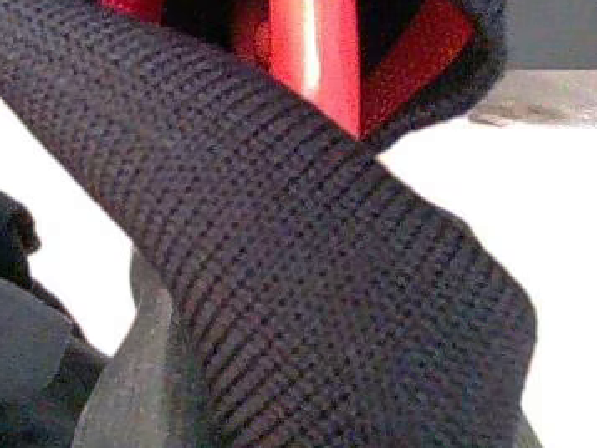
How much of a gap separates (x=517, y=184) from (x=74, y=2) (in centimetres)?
93.7

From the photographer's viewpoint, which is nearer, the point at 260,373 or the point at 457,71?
the point at 260,373

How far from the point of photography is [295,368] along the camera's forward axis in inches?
2.13

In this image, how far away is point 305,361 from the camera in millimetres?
54

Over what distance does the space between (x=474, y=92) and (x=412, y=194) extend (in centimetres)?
2.4

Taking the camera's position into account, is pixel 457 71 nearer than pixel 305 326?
No

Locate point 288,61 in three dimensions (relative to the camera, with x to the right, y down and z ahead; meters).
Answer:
(-0.001, -0.017, 0.069)

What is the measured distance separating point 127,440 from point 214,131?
0.03 metres

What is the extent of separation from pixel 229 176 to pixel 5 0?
1.05 inches

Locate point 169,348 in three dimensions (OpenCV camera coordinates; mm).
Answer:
(-13, 12, 65)

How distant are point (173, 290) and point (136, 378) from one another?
1.4 centimetres

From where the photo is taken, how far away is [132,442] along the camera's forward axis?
0.06 metres

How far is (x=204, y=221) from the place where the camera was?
55mm

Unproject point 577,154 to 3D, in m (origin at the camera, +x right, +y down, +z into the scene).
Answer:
(0.372, -0.094, 0.954)

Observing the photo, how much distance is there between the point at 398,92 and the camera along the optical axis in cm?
8.0

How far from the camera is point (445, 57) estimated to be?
0.08 m

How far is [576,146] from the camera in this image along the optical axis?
96.2cm

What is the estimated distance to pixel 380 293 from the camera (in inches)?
2.20

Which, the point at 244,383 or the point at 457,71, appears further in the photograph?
the point at 457,71

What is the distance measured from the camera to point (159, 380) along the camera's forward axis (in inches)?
2.46
